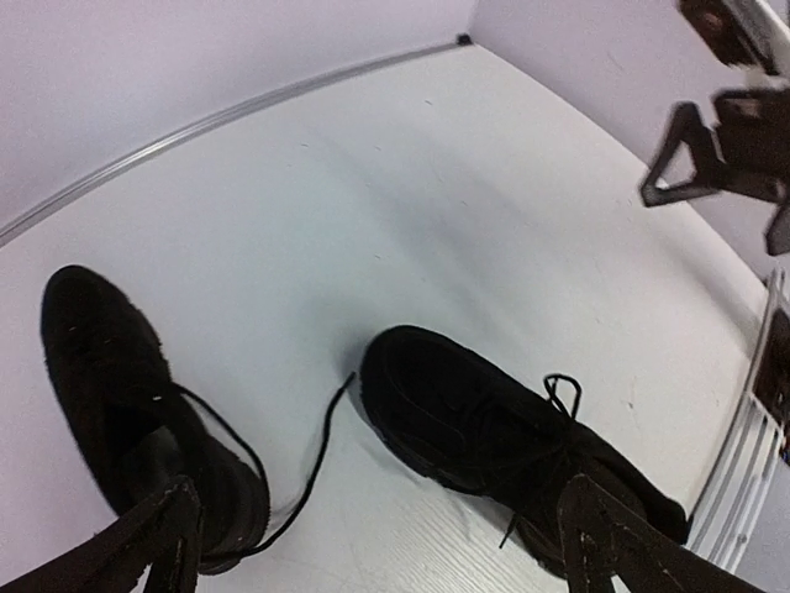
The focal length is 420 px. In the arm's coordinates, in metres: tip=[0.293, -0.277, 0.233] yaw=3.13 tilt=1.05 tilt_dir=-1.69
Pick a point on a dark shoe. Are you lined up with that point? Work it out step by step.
Dark shoe: at (138, 433)
Spot straight below the gripper: (330, 526)
Error right in the picture ≈ -0.125 m
Error up in the picture ≈ 0.040 m
Picture right, in the arm's axes = (cos(yaw), sin(yaw)) = (cos(3.13), sin(3.13)) = (-1.000, 0.012)
Picture up, in the arm's axes = (-sin(yaw), cos(yaw)) = (-0.012, -1.000)
Move = error right * picture right + error up * picture up = -0.125 * (-1.000, 0.012) + 0.040 * (-0.012, -1.000) = (0.125, -0.042) m
Goal = tip + move = (0.293, -0.277) + (0.125, -0.042) = (0.418, -0.319) m
Distance to move = sqrt(0.125^2 + (-0.042)^2) = 0.132 m
Lined up (within 0.02 m)? 0.132 >= 0.02, so no
